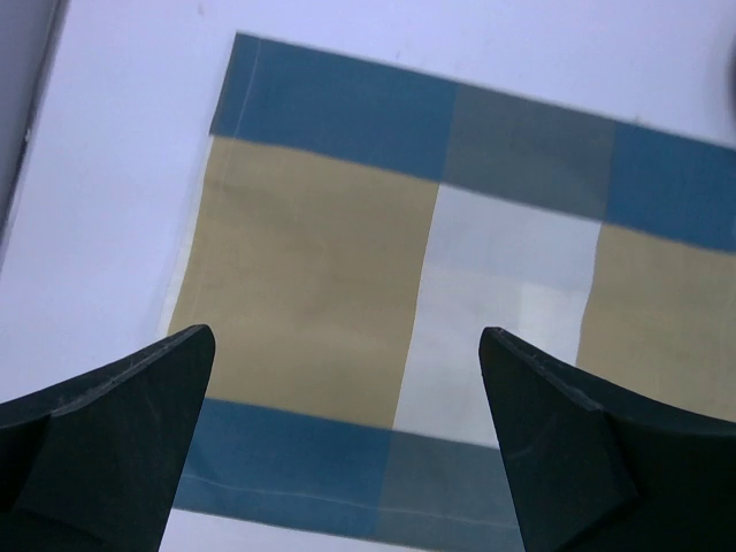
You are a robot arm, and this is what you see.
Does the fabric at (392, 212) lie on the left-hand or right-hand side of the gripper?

right

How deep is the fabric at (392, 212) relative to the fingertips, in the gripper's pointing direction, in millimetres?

183

